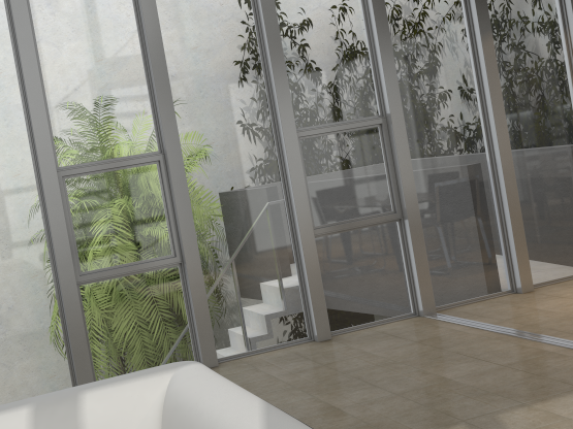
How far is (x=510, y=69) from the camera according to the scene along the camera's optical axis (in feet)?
25.4

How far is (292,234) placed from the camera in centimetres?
705

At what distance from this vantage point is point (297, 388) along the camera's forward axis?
5.74 metres

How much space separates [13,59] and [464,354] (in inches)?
144

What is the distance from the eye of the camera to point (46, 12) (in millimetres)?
6380

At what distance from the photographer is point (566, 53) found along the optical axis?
794 centimetres

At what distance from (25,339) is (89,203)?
106 cm

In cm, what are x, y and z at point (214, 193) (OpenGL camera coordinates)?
(-54, 16, -682)

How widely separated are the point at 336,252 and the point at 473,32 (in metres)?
2.15

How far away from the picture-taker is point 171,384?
336cm

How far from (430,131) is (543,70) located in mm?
1204

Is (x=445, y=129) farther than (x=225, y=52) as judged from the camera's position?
Yes

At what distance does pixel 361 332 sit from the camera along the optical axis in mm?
7111

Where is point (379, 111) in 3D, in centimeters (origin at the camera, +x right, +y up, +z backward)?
(73, 82, -731)

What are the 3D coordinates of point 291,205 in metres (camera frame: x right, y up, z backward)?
(0.04, 0.07, -7.00)

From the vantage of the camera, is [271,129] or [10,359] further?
[271,129]

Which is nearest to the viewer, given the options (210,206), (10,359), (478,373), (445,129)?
(478,373)

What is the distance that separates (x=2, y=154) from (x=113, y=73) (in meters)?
0.98

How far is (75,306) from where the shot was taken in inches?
250

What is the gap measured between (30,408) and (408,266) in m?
4.53

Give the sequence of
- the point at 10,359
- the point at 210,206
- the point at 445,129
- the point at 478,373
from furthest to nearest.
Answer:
the point at 445,129 > the point at 210,206 > the point at 10,359 > the point at 478,373

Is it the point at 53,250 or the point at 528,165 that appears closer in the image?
the point at 53,250

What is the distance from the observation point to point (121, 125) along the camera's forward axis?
6575mm
